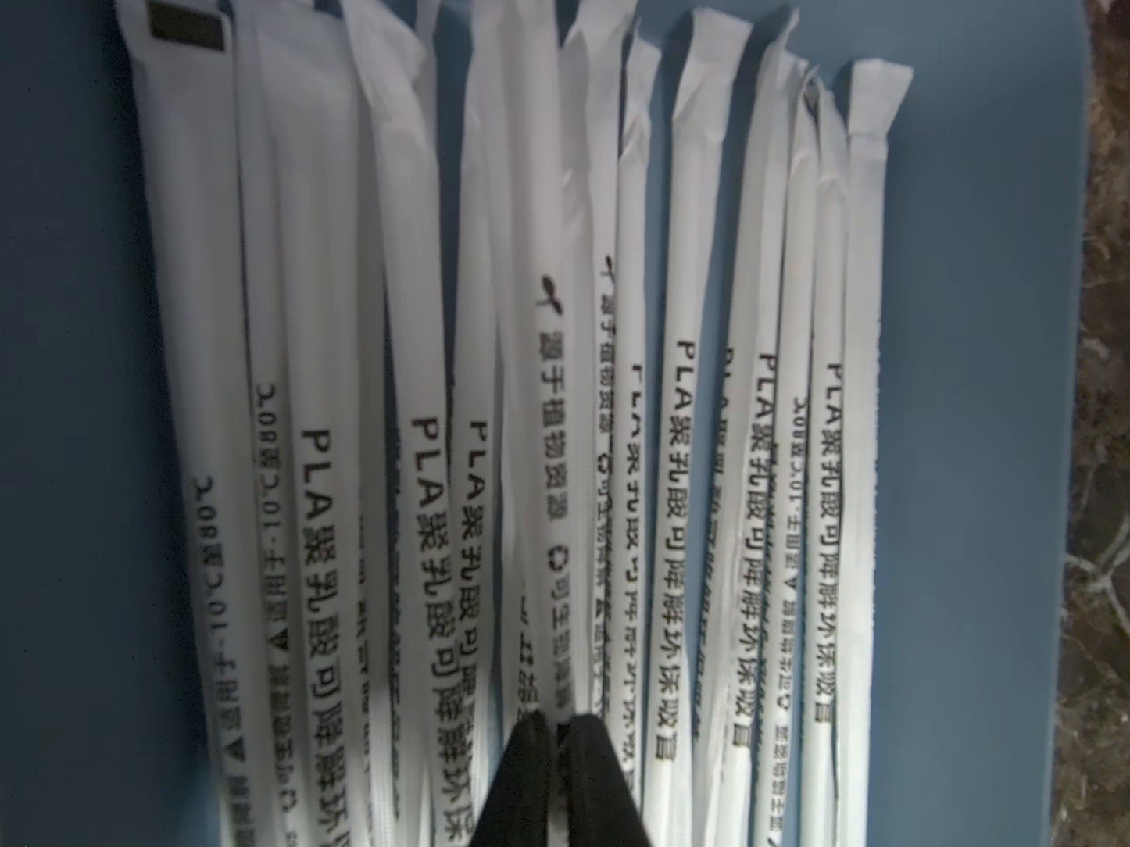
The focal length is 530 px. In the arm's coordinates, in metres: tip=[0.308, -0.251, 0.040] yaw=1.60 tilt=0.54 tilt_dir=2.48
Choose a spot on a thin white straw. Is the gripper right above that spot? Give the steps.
Thin white straw: pixel (554, 487)
Spot straight below the gripper: (549, 737)
Offset right in the picture ≈ 0.003 m
Offset up in the picture ≈ 0.042 m
Picture right, in the arm's axes = (cos(yaw), sin(yaw)) = (cos(1.60), sin(1.60)) = (-0.029, 1.000)
Picture up, in the arm's axes = (-sin(yaw), cos(yaw)) = (-1.000, -0.029)
Move = offset right × picture right + offset up × picture up = 0.003 × (-0.029, 1.000) + 0.042 × (-1.000, -0.029) = (-0.042, 0.002) m
New position = tip + move = (0.308, -0.251) + (-0.042, 0.002) = (0.266, -0.249) m
Distance to move = √((-0.042)² + 0.002²) = 0.042 m
Lined up (within 0.02 m)? 0.042 ≥ 0.02, so no
